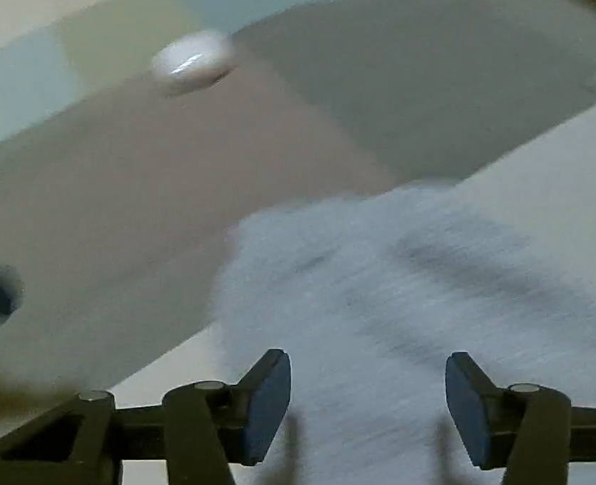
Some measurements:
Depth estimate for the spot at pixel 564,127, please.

31.1 centimetres.

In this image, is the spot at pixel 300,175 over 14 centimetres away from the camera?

Yes.

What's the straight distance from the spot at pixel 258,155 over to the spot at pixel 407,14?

21.0 centimetres.

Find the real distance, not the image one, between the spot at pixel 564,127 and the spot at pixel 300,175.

17.4 centimetres.

